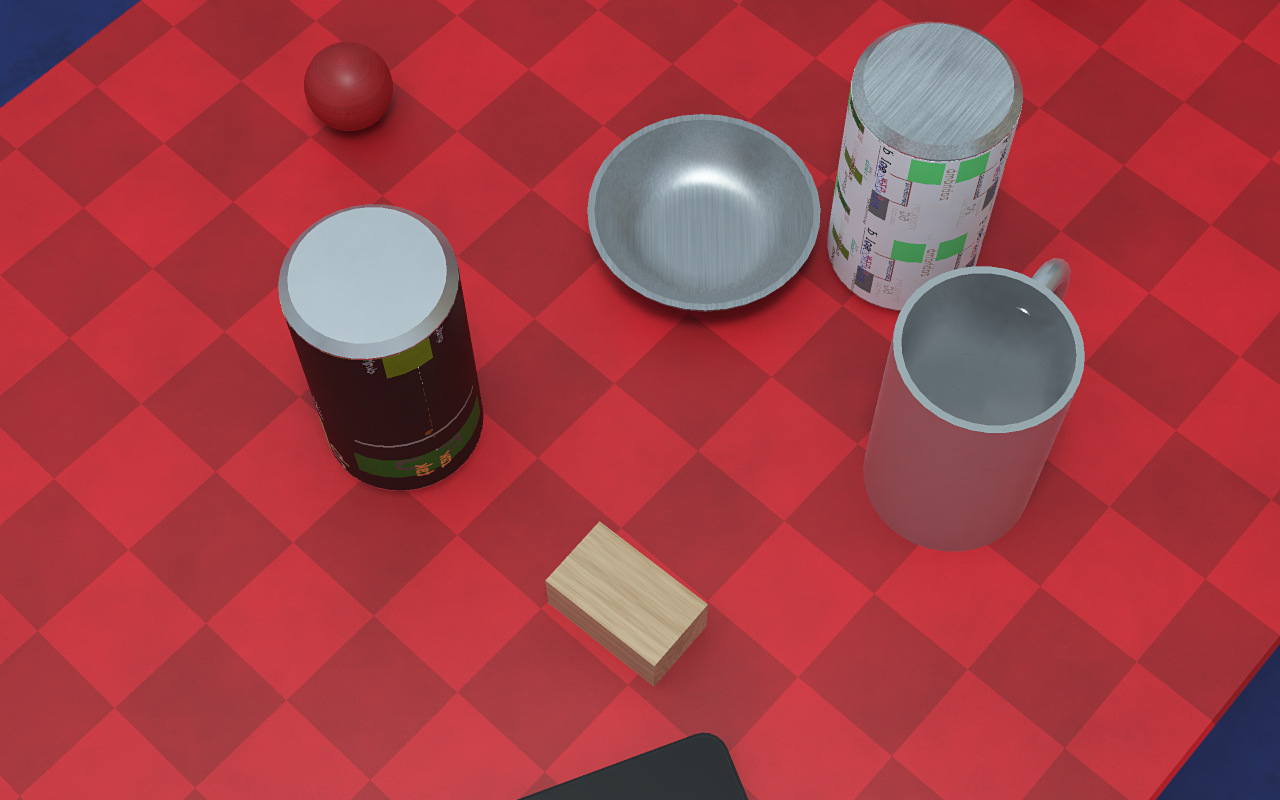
The front-to-back separation from the can seen at column 384, row 344 back to the bowl seen at column 703, row 212 is 0.16 m.
The front-to-back separation from the mug seen at column 977, row 375 back to the spot at pixel column 405, row 1 is 0.13 m.
The front-to-back separation from the spot at pixel column 1045, row 419 back to the ball seen at column 348, row 86 is 0.16 m.
